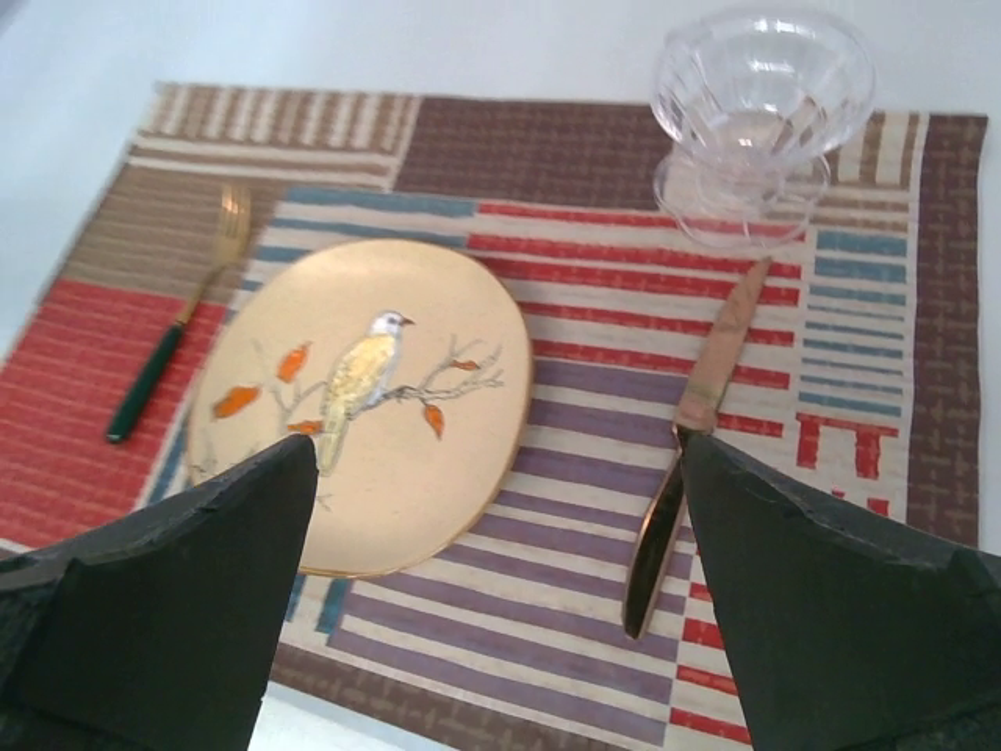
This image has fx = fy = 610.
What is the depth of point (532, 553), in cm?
30.7
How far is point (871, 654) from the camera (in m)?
0.074
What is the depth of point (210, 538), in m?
0.094
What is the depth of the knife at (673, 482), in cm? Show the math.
Real size ≈ 19.9 cm
Opposite edges: (624, 629), (744, 275)
Apparent size = √((744 - 624)² + (629 - 275)²) = 374 px
Distance = focal length × real size / apparent size = 610 × 19.9 / 374 = 32.5 cm
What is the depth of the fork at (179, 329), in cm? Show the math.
Real size ≈ 18.7 cm
Opposite edges: (132, 430), (246, 191)
Apparent size = √((246 - 132)² + (430 - 191)²) = 265 px
Distance = focal length × real size / apparent size = 610 × 18.7 / 265 = 43.0 cm
